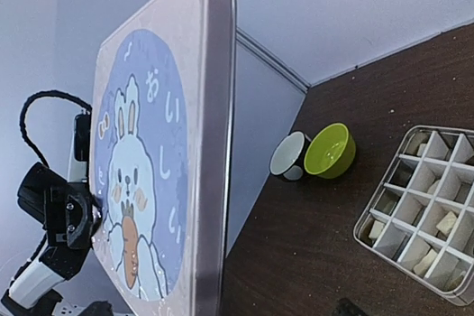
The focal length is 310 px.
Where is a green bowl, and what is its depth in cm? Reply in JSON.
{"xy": [332, 138], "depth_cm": 57.8}
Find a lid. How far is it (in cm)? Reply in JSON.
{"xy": [161, 125], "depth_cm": 13.1}
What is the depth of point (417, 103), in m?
0.452
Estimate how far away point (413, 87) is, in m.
0.481
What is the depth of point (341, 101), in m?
0.685
